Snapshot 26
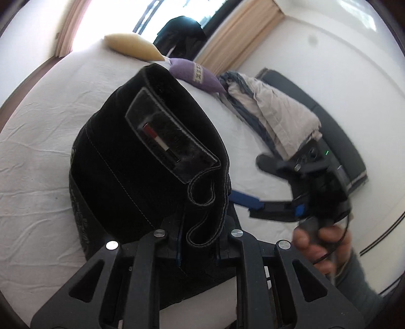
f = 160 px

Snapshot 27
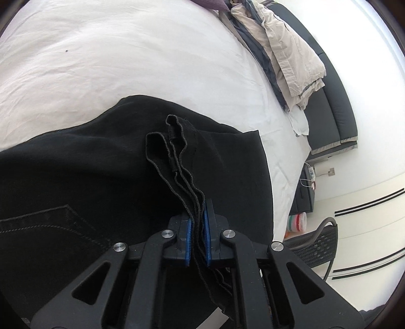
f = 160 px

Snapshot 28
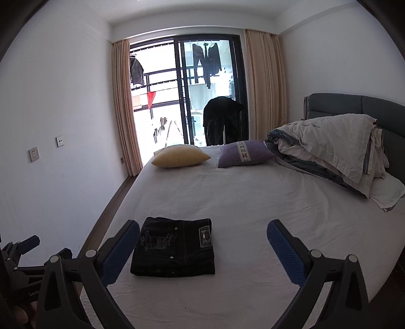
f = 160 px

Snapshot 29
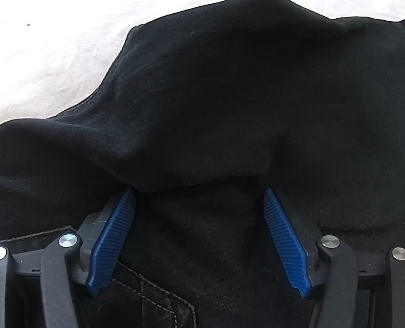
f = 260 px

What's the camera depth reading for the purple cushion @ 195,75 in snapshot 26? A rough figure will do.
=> 92 cm
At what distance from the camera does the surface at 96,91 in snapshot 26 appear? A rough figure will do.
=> 36 cm
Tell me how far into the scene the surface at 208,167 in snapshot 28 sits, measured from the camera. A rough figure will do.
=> 114 cm
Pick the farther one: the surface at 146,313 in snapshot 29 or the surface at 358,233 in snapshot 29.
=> the surface at 358,233 in snapshot 29
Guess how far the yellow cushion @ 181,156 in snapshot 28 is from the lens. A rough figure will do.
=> 112 cm
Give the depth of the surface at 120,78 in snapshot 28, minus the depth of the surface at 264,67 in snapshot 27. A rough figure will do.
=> 141 cm
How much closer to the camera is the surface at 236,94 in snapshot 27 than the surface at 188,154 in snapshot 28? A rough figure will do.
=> 75 cm
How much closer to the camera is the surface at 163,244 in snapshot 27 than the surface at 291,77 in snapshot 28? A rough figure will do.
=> 185 cm
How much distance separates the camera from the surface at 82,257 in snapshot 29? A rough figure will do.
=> 7 cm
